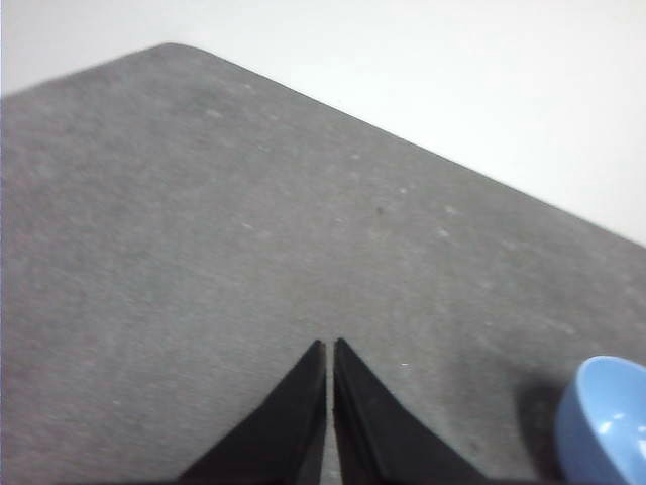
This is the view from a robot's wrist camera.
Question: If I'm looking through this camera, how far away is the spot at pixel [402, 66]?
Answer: Approx. 657mm.

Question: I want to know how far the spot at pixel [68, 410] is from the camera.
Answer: Approx. 200mm.

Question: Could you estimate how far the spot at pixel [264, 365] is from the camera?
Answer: Approx. 263mm.

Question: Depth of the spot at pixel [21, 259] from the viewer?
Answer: Approx. 255mm.

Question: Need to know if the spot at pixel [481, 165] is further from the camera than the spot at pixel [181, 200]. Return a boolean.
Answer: True

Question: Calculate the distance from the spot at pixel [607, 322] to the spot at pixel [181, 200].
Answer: Approx. 439mm.

